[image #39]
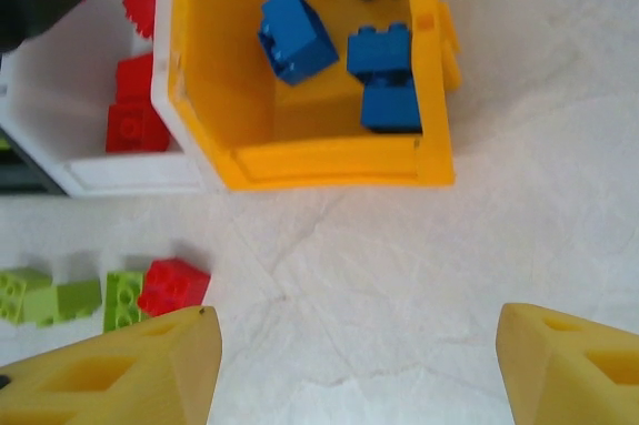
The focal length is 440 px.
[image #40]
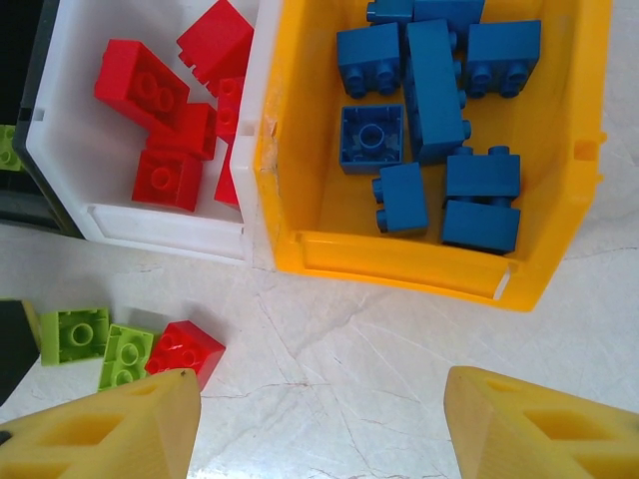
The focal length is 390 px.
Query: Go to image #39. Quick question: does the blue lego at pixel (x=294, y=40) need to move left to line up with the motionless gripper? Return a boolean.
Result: false
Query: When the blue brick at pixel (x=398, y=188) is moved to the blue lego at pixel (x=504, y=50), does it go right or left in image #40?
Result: right
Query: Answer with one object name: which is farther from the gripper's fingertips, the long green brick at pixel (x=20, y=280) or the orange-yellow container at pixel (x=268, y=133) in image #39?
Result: the long green brick
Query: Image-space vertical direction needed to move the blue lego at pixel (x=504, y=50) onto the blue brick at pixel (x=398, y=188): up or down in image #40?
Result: down
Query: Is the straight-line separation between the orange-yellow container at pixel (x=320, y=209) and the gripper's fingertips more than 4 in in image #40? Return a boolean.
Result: true
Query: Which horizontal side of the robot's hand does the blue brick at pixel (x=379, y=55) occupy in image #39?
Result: right
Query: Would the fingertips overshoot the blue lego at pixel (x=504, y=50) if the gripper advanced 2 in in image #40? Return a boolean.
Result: false
